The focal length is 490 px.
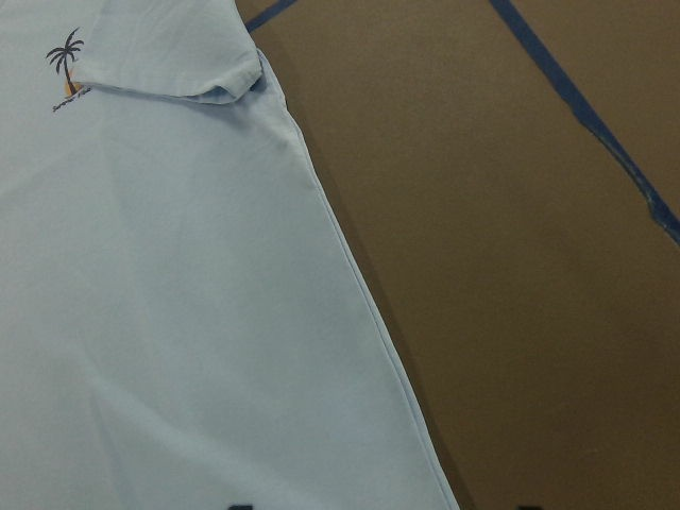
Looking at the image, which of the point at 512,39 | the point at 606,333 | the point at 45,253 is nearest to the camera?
the point at 606,333

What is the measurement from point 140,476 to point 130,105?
267mm

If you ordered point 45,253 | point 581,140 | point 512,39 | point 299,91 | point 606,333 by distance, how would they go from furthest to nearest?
1. point 45,253
2. point 299,91
3. point 512,39
4. point 581,140
5. point 606,333

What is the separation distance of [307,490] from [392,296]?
11.7 cm

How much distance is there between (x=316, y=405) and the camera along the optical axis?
0.921ft

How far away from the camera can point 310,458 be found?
0.275m

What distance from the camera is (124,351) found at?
1.078 feet

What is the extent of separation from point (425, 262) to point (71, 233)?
0.265m

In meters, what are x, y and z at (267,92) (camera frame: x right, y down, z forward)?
(-0.052, -0.112, 0.343)

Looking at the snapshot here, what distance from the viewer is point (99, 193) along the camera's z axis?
36.8 cm

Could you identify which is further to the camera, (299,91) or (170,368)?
(299,91)

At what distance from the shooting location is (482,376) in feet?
0.849

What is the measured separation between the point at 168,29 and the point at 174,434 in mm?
301

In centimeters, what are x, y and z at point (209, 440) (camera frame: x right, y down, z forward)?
(-7.9, 11.3, 29.5)

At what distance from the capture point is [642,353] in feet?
0.784

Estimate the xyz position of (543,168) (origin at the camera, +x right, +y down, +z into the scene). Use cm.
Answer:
(11.3, -4.7, 27.4)

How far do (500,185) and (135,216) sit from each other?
250 millimetres

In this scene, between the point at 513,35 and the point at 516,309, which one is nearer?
the point at 516,309

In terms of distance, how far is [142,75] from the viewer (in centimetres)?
38.1

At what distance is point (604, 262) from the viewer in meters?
0.253

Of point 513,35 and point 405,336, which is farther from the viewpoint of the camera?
point 513,35

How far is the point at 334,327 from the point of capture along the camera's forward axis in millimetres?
288

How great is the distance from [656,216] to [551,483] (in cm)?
14.4
